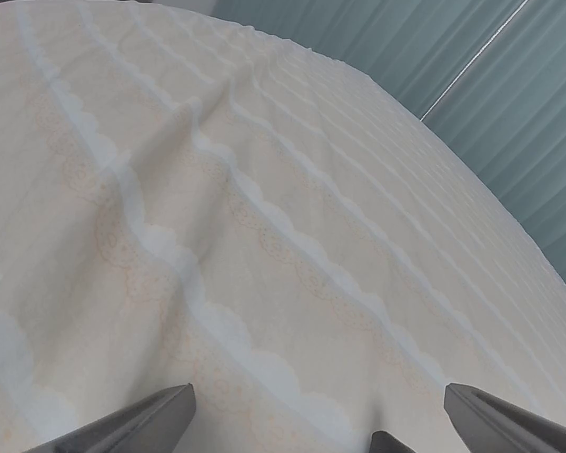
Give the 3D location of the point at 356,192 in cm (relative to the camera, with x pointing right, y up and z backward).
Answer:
(6.7, 3.2, -24.8)

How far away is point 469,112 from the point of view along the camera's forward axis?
114.4cm

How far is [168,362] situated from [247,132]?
18.3cm

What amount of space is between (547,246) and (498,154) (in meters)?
0.599

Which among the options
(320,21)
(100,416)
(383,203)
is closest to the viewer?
(100,416)

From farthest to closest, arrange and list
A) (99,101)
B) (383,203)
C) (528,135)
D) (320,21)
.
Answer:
(320,21)
(528,135)
(383,203)
(99,101)

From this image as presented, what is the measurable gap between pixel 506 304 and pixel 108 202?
0.420 meters

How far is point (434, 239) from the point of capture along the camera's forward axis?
27.4 cm

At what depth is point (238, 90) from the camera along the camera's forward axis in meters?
0.272

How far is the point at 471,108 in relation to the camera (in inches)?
44.45

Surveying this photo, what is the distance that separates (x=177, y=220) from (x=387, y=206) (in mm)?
204

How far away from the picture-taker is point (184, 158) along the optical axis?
0.537 feet

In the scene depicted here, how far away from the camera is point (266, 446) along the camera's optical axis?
8.4 centimetres

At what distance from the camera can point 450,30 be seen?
104.4 cm

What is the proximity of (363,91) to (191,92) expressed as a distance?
0.640 meters

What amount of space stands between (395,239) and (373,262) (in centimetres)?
5.3

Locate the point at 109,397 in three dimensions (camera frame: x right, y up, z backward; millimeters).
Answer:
(-58, -53, -71)

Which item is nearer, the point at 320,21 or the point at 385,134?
the point at 385,134

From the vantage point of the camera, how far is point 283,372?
0.108 m

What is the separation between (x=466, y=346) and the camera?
0.179 metres

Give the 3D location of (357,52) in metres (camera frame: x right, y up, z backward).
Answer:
(0.383, 0.964, -1.347)

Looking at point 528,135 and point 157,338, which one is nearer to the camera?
point 157,338

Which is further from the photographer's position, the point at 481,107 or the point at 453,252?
the point at 481,107
